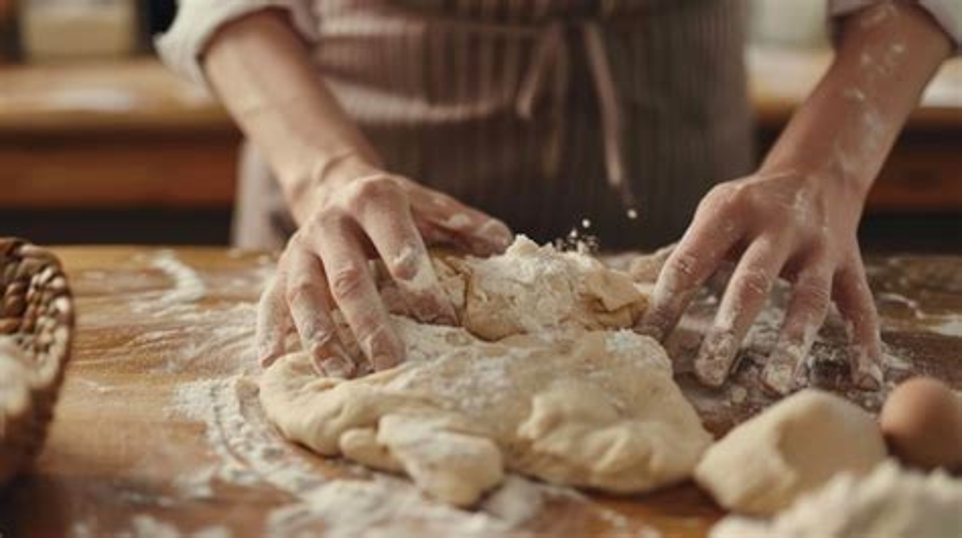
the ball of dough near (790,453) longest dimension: 10.5 cm.
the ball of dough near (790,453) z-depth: 113.8 cm.
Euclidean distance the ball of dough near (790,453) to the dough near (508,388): 18.1 cm.
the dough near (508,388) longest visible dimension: 24.8 cm.
